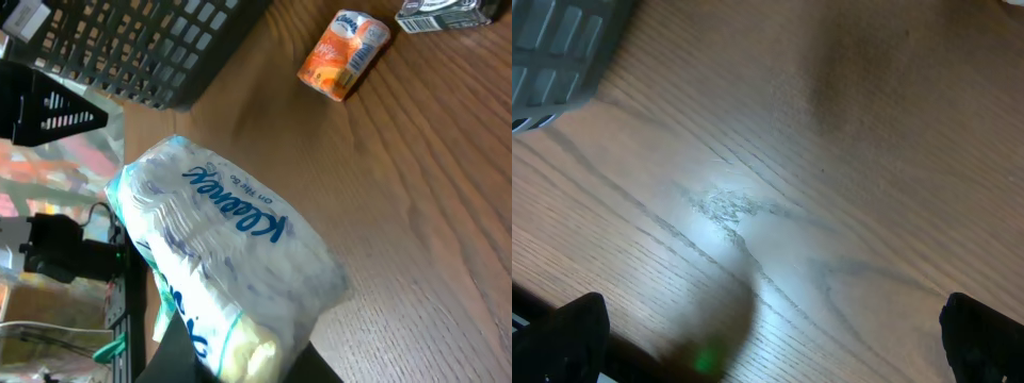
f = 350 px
**farther from camera: the tissue pack near (225,260) or the spot at pixel (114,91)?**
spot at pixel (114,91)

**Verify: the spot at pixel (65,133) has smaller depth from the camera than the spot at pixel (267,95). (yes/no)**
Yes

**What is the distance between the camera and the spot at pixel (186,104)? Measure in cm. Digits only.**
58.0

**Give me the range from the camera to the spot at pixel (286,288). Measure in cm. Digits only.**
7.3

**Estimate how far from the lens the spot at pixel (357,116) is. Measure in cm. Digits only.**
32.0

**i need the depth for the spot at pixel (298,185)
Measure in cm. Digits only.**
34.8

**The spot at pixel (65,133) is how far from the tissue pack near (225,260)? Measure in cm. Digits only.**
30.1

